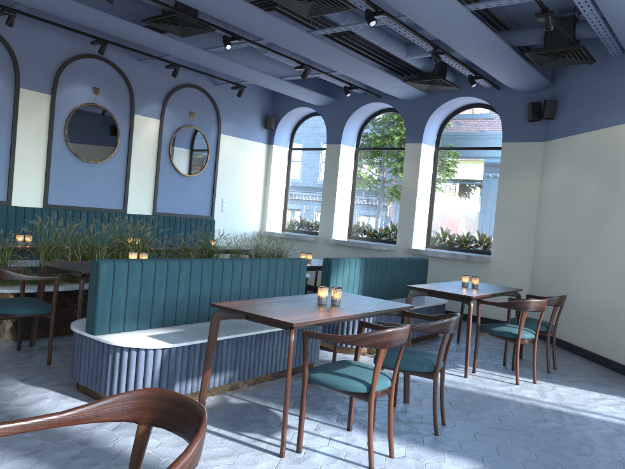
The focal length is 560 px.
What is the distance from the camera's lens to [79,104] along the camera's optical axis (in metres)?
7.93

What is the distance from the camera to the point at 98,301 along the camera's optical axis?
3.71 meters

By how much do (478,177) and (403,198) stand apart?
1220 mm

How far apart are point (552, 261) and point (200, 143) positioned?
19.3ft

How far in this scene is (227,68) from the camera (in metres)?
8.20

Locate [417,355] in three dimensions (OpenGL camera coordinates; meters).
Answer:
(0.72, -0.82, -3.84)

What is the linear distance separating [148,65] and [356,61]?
342 centimetres

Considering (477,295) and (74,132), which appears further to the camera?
(74,132)

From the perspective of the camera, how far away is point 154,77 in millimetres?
8862

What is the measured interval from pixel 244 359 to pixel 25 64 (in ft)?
17.8

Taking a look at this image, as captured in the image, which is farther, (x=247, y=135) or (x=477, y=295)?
(x=247, y=135)

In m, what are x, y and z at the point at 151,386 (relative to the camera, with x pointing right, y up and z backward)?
(-1.04, -0.99, -3.66)

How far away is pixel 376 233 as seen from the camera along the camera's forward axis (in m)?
10.1

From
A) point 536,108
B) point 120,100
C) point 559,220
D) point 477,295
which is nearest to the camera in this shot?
point 477,295

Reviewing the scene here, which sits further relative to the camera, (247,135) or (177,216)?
(247,135)

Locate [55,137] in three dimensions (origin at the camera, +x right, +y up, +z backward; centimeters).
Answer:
(-352, 132, -770)

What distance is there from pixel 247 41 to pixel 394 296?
3.64 m

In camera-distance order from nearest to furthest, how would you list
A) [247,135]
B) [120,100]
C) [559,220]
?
[559,220], [120,100], [247,135]

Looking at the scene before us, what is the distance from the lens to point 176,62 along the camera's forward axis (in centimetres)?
917

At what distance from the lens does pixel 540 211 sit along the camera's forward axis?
7.83 m

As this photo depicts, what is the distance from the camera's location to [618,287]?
240 inches

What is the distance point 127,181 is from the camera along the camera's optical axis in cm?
862

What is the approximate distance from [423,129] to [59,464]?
7.46 meters
